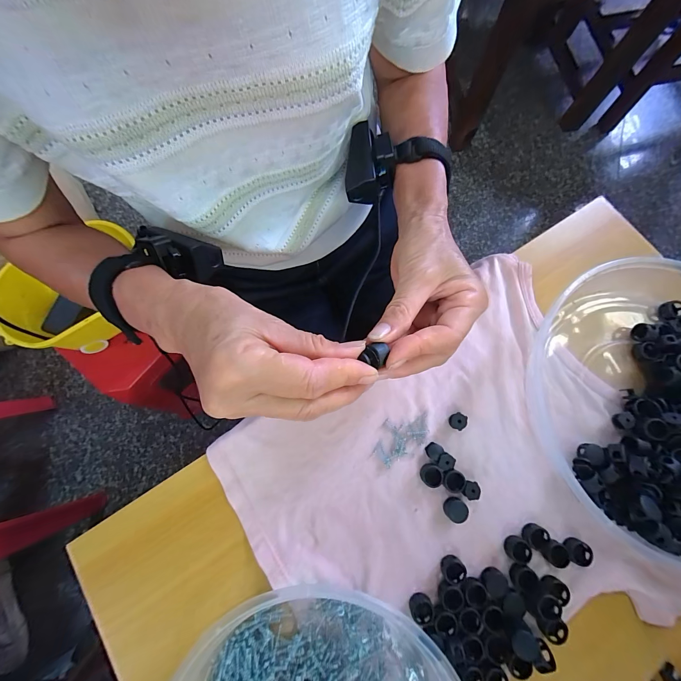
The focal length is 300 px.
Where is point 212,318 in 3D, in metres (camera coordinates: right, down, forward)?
(-0.071, -0.012, 0.167)

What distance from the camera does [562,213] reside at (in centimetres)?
89.4

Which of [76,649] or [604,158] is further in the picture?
[604,158]

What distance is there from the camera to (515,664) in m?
0.22

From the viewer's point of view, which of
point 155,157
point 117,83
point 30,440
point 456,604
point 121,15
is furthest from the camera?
point 30,440

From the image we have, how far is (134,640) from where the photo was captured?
0.23 meters

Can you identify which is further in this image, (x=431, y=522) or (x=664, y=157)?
(x=664, y=157)

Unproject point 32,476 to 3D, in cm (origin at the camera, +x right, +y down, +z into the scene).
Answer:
(-77.7, 34.3, 76.3)

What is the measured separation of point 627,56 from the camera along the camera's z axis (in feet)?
2.43

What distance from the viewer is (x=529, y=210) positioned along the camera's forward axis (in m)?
0.89

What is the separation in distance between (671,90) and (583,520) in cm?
148.5

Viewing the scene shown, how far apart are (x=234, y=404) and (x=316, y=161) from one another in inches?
8.42

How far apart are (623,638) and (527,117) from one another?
1239mm

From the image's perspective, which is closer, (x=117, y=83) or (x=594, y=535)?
(x=117, y=83)

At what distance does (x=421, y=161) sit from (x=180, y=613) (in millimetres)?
417

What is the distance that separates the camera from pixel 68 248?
249 millimetres

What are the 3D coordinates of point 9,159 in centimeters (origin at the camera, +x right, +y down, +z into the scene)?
(-22.2, -12.2, 20.3)

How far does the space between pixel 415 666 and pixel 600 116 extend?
1.35 meters

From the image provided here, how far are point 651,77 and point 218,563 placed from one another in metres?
1.39

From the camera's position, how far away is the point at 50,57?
0.15 m

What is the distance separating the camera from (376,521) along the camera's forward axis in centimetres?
24.6

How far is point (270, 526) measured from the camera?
9.58 inches

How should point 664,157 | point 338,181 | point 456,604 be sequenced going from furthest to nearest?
point 664,157, point 338,181, point 456,604
